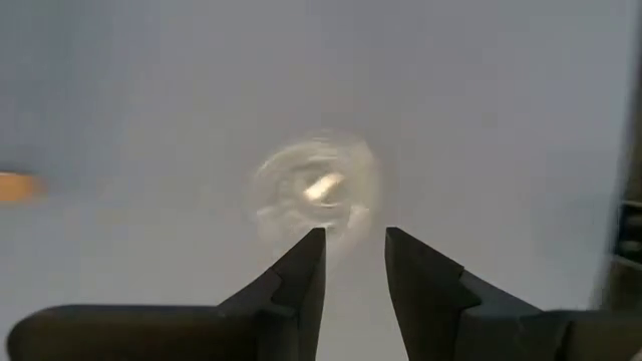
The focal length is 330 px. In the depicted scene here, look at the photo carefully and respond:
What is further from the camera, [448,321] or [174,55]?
[174,55]

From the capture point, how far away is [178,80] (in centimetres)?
25.5

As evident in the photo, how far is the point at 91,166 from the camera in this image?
26.3cm

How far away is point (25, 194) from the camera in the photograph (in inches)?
10.29

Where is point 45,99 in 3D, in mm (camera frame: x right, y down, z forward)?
(-224, -68, 259)

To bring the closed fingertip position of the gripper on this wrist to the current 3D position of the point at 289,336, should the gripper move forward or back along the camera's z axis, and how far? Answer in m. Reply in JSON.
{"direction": "back", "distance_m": 0.058}

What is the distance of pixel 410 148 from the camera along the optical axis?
25.5 centimetres

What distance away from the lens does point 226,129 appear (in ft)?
0.844

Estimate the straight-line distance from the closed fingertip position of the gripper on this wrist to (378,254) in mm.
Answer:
162

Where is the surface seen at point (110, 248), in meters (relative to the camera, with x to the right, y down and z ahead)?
(-0.177, 0.054, 0.268)

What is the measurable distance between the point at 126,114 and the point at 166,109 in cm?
3.2

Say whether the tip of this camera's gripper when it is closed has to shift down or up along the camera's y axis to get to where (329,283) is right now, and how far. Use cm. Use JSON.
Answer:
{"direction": "down", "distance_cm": 6.3}

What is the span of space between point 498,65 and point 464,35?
34 mm

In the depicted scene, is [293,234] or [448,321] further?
[293,234]

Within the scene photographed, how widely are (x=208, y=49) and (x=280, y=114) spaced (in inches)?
2.98

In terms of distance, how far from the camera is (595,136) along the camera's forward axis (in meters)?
0.250

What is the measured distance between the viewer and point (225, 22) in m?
0.250

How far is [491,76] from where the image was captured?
0.248 m

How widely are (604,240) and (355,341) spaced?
0.706 ft

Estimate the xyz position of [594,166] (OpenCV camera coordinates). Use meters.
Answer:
(0.212, -0.013, 0.252)

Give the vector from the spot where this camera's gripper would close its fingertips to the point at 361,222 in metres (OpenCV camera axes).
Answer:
(0.020, 0.012, 0.151)

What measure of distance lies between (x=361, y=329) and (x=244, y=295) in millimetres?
234

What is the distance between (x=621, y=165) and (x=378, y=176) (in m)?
0.189

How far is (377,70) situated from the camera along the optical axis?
0.250m
